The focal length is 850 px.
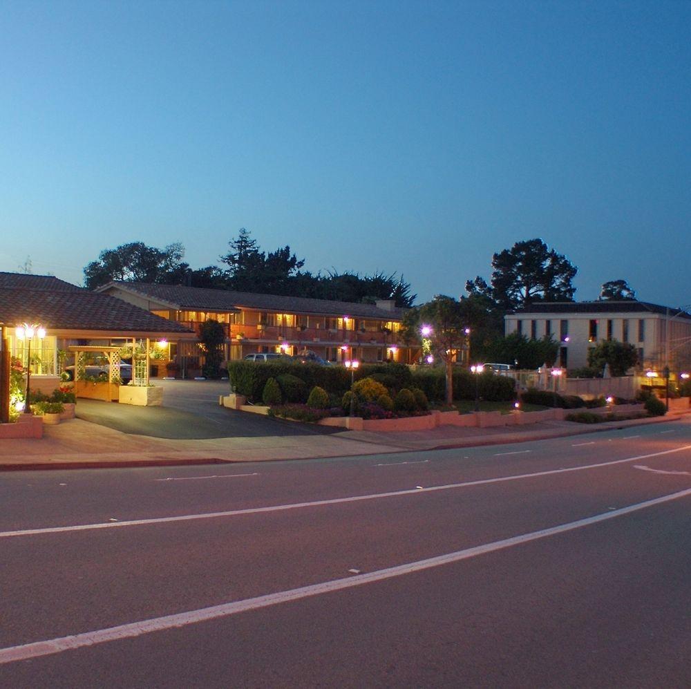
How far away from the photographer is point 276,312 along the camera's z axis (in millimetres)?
66250

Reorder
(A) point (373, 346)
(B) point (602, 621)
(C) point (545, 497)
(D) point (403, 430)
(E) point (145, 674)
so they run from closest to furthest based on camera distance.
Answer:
(E) point (145, 674), (B) point (602, 621), (C) point (545, 497), (D) point (403, 430), (A) point (373, 346)

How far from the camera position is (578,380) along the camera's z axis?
5028 cm

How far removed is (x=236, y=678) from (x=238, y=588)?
2.25 metres

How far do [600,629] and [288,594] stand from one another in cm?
269

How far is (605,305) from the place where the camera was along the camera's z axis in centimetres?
7900

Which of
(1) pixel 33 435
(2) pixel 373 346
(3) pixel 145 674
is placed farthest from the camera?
(2) pixel 373 346

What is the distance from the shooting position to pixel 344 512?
1239 cm

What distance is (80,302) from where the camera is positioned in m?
32.1

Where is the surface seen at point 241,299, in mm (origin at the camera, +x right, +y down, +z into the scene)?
(-7959, -3437, 64750)

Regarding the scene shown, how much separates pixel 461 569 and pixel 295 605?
2322 mm

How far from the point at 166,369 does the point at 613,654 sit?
168 feet

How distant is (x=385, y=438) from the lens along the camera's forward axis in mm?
29078

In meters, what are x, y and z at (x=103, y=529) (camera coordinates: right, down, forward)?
(-2.99, 2.28, 10.46)

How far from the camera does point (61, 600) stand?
720 cm

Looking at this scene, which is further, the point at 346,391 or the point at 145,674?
the point at 346,391

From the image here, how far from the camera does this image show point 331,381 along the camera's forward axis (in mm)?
36656

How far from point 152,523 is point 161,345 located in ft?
147

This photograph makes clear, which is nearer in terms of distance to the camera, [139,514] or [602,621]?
[602,621]

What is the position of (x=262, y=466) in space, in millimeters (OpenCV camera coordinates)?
(-1994, 2913, 20266)

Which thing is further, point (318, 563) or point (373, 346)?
point (373, 346)

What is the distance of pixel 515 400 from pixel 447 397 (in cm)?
878

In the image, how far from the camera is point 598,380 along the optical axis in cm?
5288
